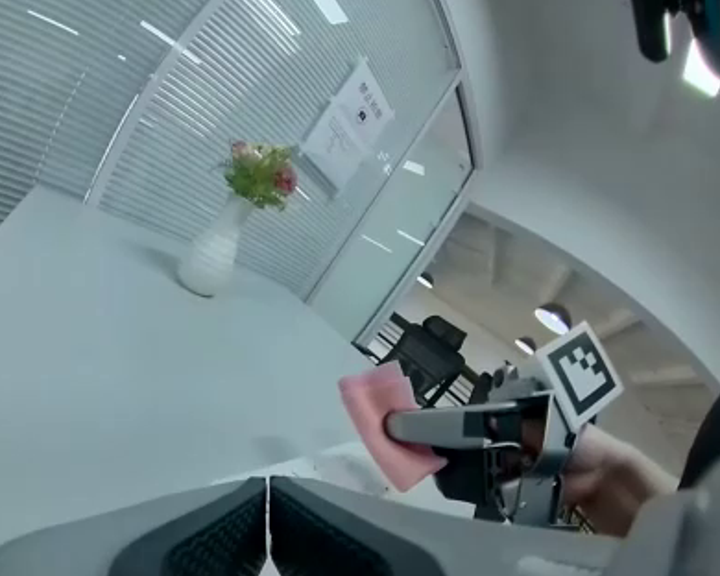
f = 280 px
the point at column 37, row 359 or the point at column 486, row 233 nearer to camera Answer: the point at column 37, row 359
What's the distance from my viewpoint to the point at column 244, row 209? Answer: about 0.49 m
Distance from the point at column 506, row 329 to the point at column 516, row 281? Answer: about 0.84 m
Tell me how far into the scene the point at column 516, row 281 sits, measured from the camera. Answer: about 4.81 m
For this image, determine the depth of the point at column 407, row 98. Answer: about 1.39 m
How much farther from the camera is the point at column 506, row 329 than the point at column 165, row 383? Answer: about 4.76 m
